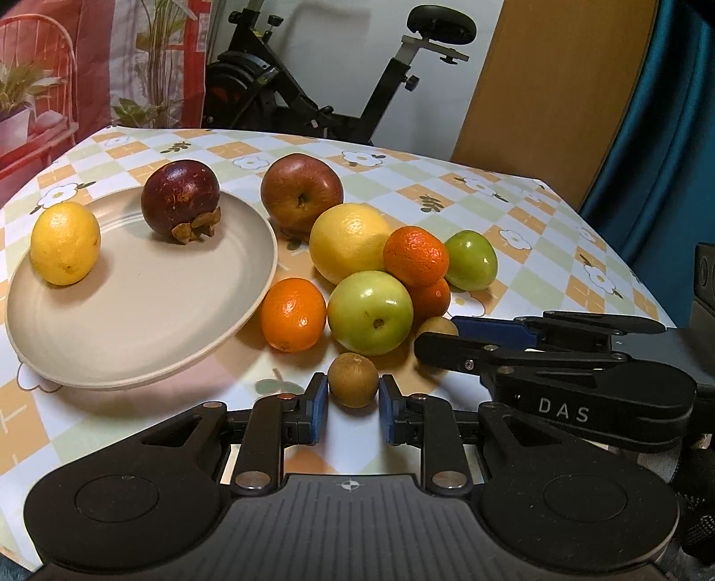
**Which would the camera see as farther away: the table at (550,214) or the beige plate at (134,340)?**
It's the table.

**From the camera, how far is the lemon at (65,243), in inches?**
I'd estimate 5.8in.

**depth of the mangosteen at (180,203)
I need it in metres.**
0.195m from the camera.

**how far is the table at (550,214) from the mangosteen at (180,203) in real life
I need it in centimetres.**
Roughly 51.4cm.

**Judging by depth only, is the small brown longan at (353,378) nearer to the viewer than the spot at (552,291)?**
Yes.

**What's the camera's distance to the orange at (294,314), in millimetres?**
Approximately 167mm.

